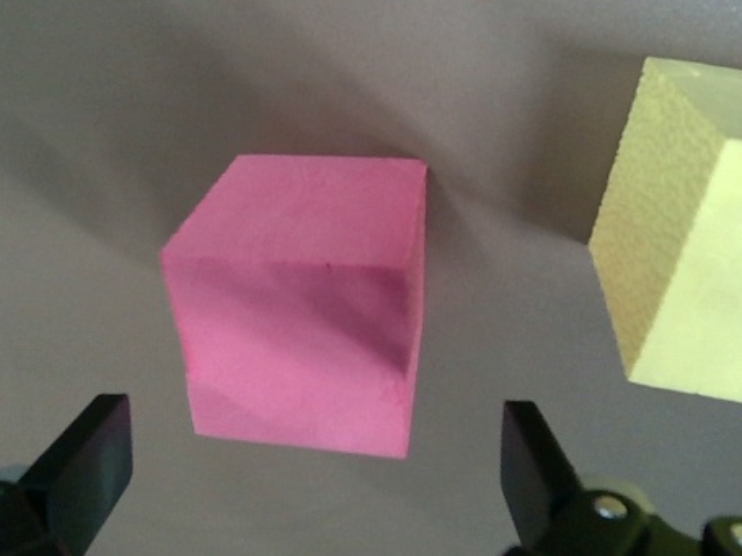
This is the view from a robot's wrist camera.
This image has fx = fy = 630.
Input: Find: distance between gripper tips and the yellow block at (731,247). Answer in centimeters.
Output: 10.7 centimeters away.
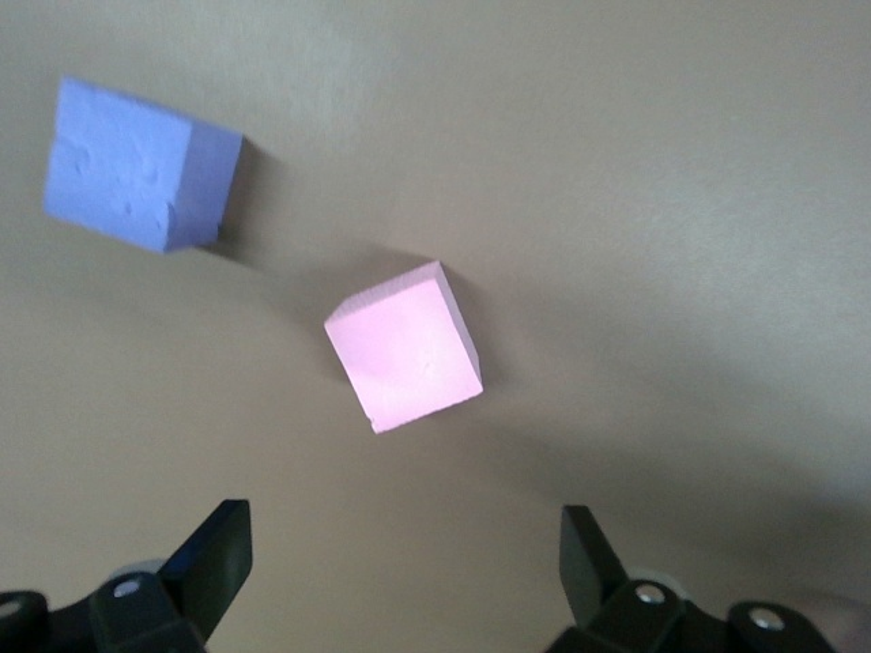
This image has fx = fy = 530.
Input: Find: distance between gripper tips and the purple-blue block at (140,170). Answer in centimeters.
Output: 19.6 centimeters away.
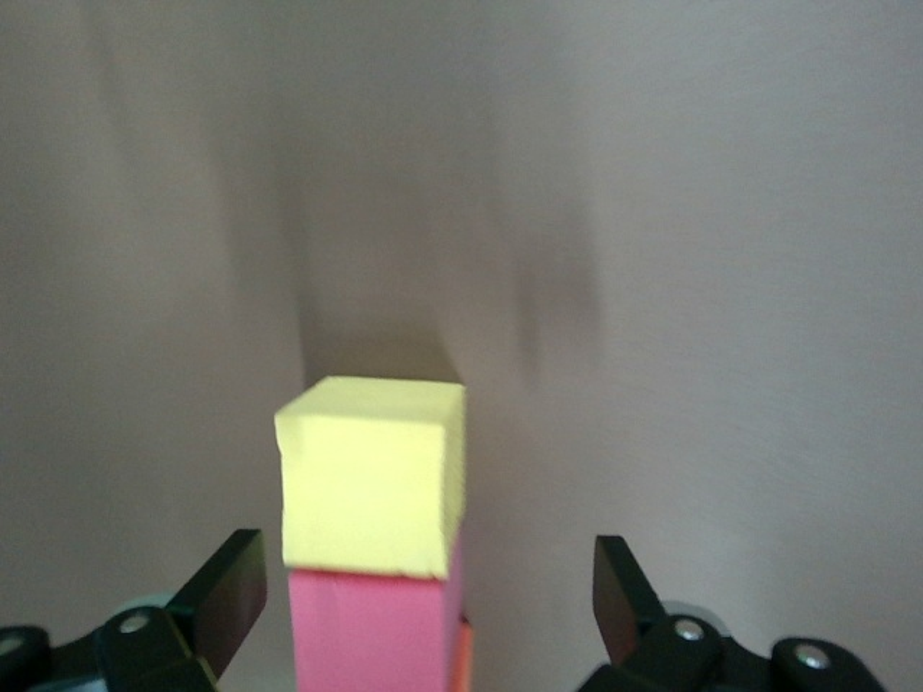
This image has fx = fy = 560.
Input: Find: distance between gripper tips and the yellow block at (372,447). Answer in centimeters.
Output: 4.8 centimeters away.
